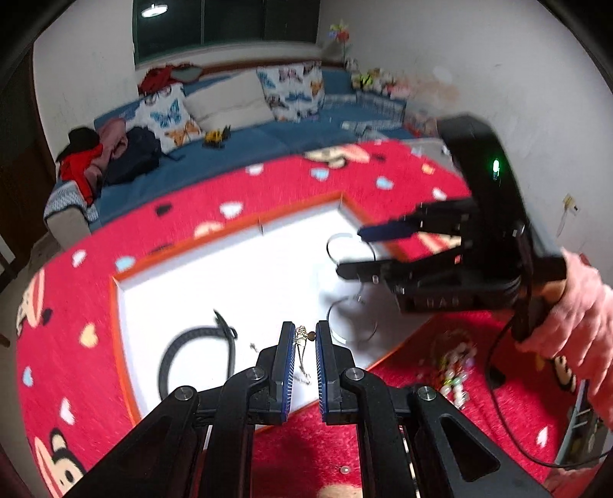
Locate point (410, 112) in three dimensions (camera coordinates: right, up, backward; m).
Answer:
(0.854, 1.268, -1.503)

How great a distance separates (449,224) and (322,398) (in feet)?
0.567

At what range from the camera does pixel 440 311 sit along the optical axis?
0.399 ft

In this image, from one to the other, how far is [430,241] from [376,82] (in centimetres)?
218.4

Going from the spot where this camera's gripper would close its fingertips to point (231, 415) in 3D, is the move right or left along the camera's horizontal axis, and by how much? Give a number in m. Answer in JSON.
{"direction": "left", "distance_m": 0.022}

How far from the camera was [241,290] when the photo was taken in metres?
0.229

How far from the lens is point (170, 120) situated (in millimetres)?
1087

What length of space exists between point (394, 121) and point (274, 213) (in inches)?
76.26

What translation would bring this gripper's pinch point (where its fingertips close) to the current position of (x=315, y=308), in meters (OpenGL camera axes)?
(0.009, -0.006, -0.094)

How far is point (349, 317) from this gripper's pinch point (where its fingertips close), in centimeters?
10.1

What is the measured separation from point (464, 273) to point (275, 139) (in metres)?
1.367

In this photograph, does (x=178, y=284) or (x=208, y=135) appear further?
(x=208, y=135)

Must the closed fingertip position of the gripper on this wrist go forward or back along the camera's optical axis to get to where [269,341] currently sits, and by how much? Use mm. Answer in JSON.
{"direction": "forward", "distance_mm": 70}

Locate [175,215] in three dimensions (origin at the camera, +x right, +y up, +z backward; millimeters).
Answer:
(-188, 73, -294)

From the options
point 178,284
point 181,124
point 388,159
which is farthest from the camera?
point 181,124

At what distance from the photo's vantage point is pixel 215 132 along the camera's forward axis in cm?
114.3

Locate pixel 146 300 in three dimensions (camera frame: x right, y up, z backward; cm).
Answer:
(-17.3, -3.6, -20.9)

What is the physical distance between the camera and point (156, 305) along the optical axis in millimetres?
208

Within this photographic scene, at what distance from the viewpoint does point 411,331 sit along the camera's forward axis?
8.52 inches

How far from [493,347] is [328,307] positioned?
213 mm

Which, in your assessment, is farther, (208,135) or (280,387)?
(208,135)

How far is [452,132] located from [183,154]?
1382 millimetres

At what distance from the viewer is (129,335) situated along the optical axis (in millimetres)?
182

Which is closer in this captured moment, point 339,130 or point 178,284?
point 178,284

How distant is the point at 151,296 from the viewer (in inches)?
8.40

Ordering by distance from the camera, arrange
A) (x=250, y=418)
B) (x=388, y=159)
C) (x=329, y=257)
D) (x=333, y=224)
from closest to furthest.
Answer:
(x=250, y=418)
(x=329, y=257)
(x=333, y=224)
(x=388, y=159)

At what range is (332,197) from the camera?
294mm
